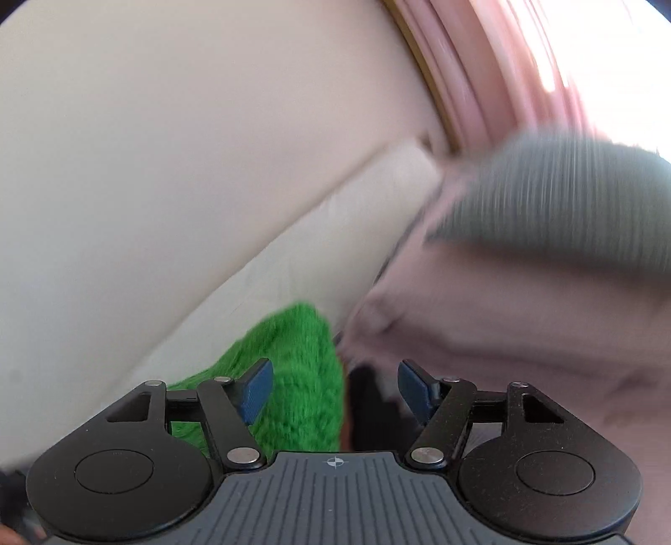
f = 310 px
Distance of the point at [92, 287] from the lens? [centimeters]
47.7
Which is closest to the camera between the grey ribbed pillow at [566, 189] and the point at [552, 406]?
point at [552, 406]
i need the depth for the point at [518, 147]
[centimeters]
28.8
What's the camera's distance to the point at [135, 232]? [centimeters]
53.8
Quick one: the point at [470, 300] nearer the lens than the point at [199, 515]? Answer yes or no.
no
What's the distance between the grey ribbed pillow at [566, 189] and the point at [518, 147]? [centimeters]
8.0
